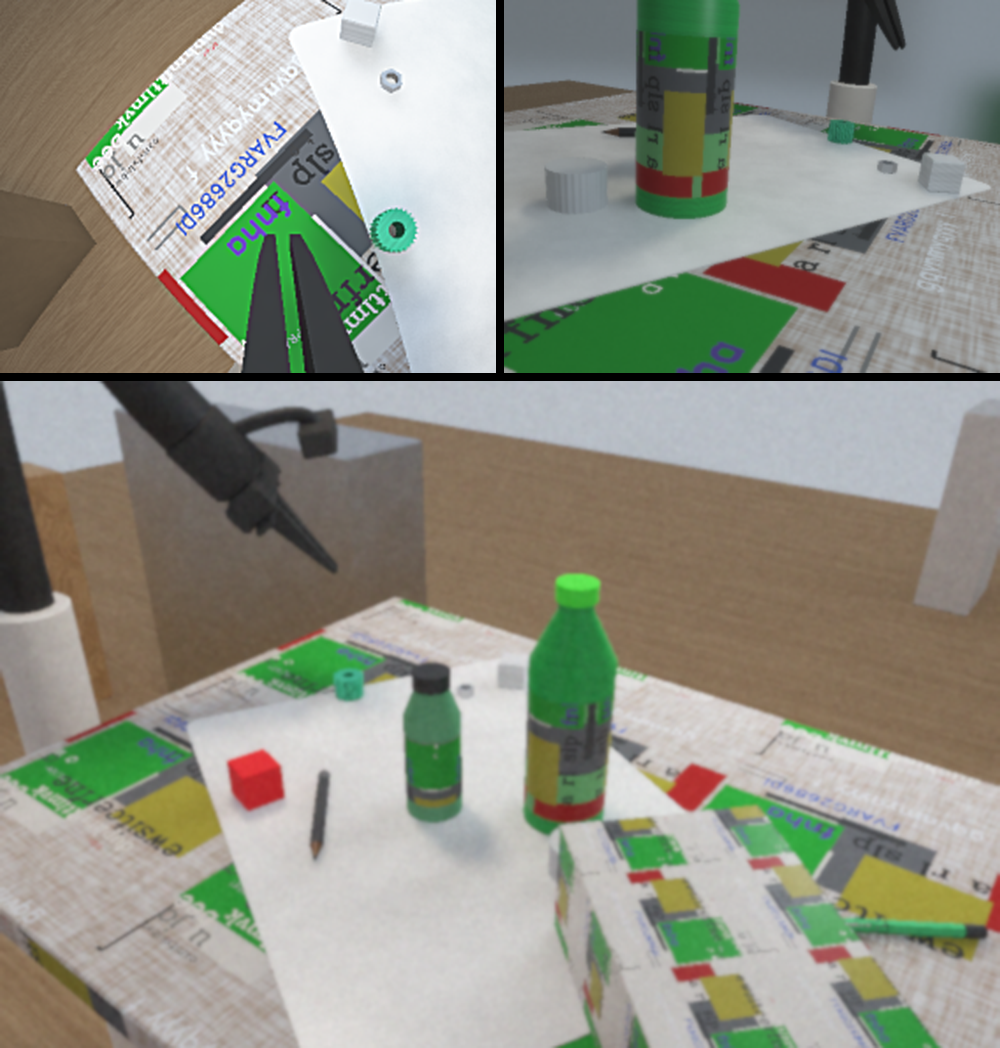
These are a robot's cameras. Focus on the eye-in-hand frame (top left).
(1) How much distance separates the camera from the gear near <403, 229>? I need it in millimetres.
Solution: 192 mm
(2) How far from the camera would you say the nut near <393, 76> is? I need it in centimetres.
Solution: 23 cm
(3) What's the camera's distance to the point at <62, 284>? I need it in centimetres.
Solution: 115 cm
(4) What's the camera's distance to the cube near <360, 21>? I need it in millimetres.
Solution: 216 mm
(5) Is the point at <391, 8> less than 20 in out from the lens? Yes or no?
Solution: Yes
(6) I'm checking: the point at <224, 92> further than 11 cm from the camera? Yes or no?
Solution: Yes
